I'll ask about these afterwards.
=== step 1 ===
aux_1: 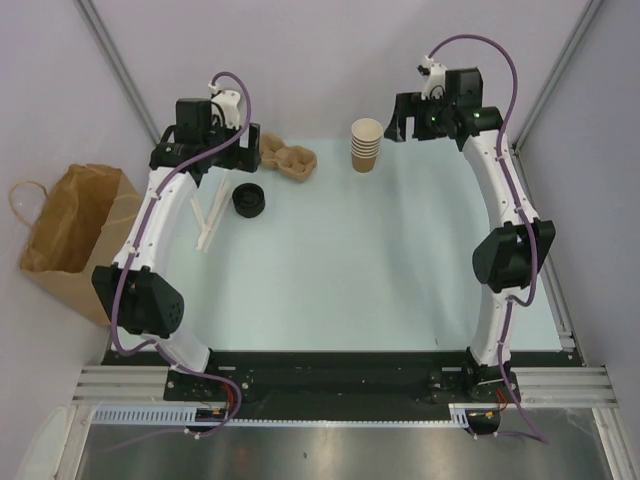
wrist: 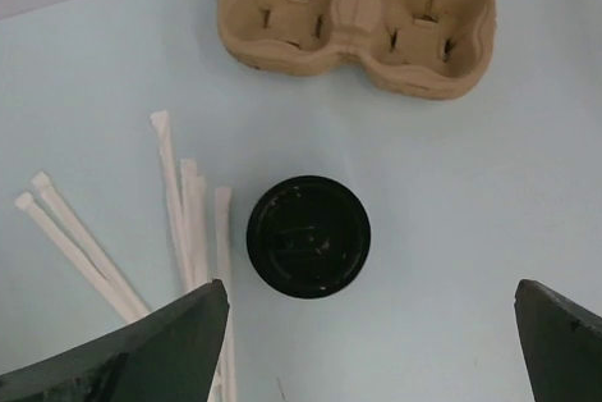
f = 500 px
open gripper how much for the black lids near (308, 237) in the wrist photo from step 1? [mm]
89 mm

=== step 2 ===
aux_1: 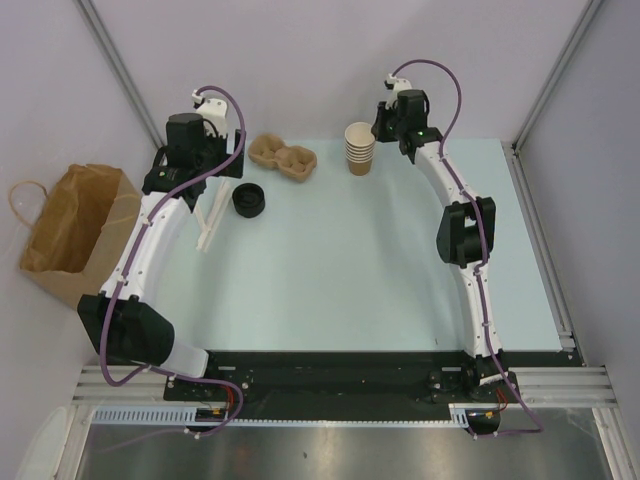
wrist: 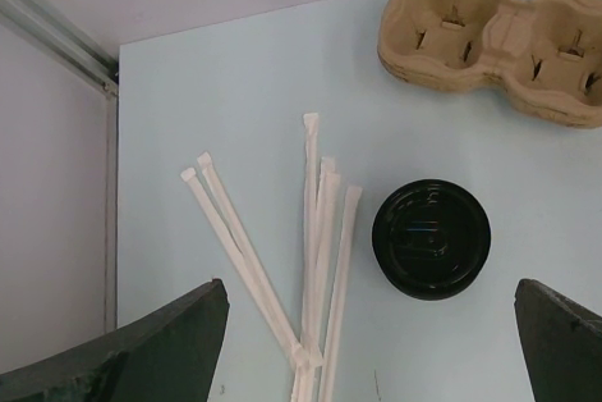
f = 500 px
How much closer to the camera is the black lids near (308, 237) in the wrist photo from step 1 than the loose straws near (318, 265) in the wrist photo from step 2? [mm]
67 mm

